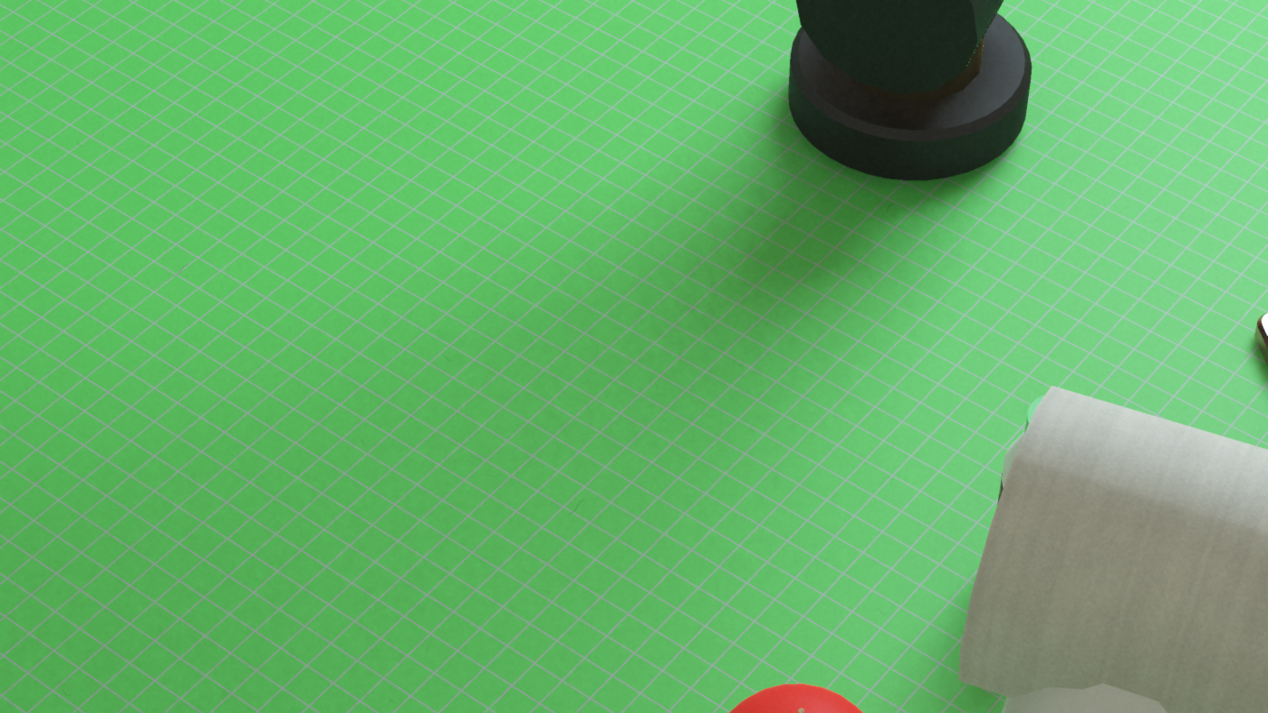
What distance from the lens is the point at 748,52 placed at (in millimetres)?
1488

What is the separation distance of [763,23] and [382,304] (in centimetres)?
29.5

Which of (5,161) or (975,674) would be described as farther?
(5,161)

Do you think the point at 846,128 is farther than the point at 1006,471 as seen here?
Yes

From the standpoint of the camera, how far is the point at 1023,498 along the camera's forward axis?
0.53 metres

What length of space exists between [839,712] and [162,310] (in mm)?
439

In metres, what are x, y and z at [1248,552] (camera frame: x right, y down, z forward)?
(0.118, 0.038, 0.520)

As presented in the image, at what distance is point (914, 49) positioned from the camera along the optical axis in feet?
4.46

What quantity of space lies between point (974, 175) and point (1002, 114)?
0.04 meters

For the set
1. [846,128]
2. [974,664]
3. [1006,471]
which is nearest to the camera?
[974,664]

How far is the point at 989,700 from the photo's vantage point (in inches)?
46.61

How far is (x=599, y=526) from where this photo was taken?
49.34 inches

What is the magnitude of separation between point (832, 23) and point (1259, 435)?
295 mm

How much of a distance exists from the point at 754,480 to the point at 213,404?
10.39 inches

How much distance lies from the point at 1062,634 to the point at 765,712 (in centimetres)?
57.5

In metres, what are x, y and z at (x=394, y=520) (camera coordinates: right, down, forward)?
(-0.111, 0.076, 1.256)

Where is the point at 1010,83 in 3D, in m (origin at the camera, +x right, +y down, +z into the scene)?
(0.196, -0.143, 1.416)

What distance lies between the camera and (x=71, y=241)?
1385mm

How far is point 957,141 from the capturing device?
1395mm

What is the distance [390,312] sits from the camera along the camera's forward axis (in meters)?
1.35

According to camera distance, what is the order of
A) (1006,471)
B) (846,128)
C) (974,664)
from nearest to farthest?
(974,664) < (1006,471) < (846,128)

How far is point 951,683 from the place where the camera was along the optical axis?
1.19 m

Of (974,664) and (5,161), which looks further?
(5,161)
